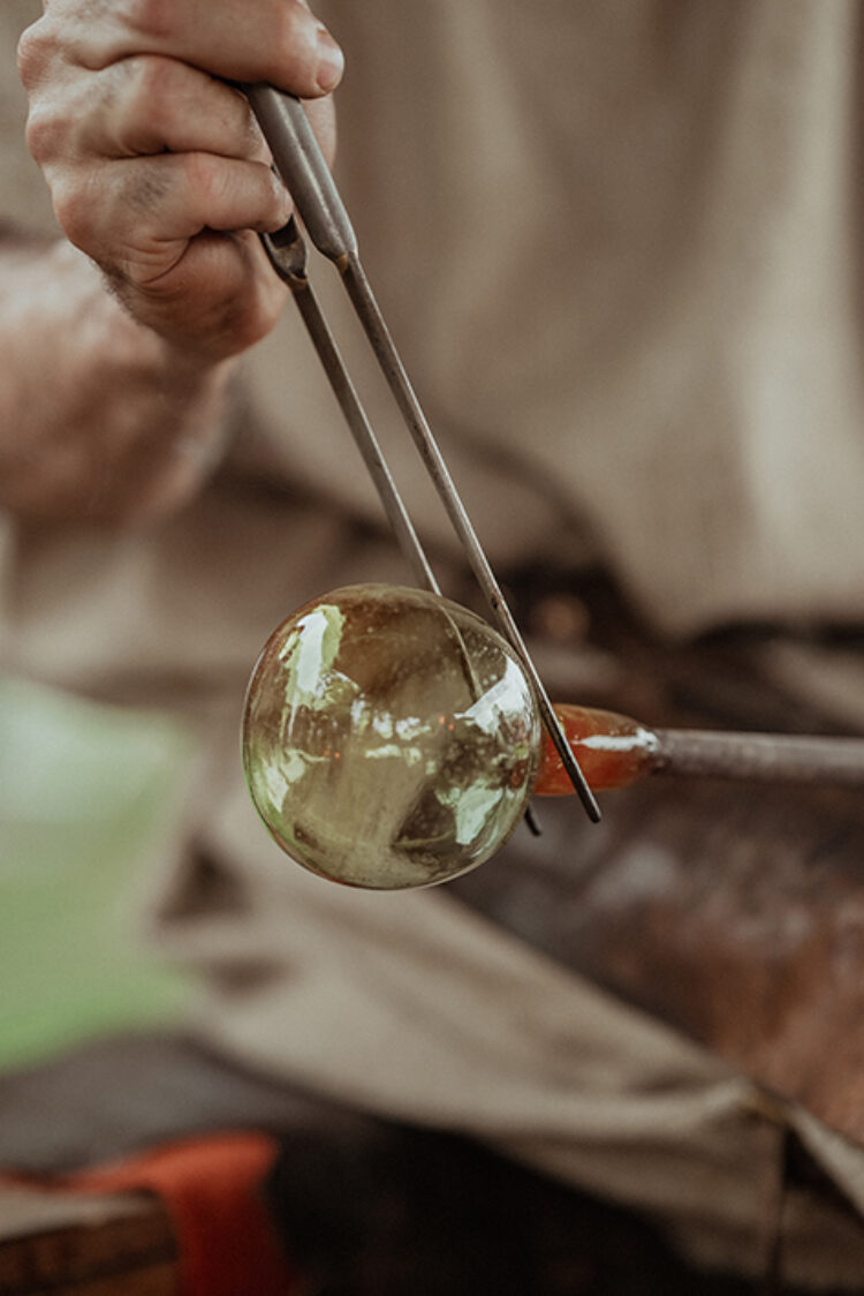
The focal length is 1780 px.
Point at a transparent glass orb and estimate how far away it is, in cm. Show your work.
Location: (391, 738)
Endpoints: (328, 595), (447, 878)
Size in the image = sqrt((447 - 328)**2 + (878 - 595)**2) = 307 px
Physical size ~ 8.1 cm
Depth = focal length * physical size / size in the image = 1780 * 8.1 / 307 = 47.0 cm
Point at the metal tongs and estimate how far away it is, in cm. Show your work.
Location: (355, 281)
Endpoints: (247, 84), (593, 821)
Size in the image = sqrt((593 - 247)**2 + (821 - 84)**2) = 814 px
Physical size ~ 22.2 cm
Depth = focal length * physical size / size in the image = 1780 * 22.2 / 814 = 48.5 cm
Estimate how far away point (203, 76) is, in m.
0.464
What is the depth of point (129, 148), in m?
0.471
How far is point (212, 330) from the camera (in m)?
0.528
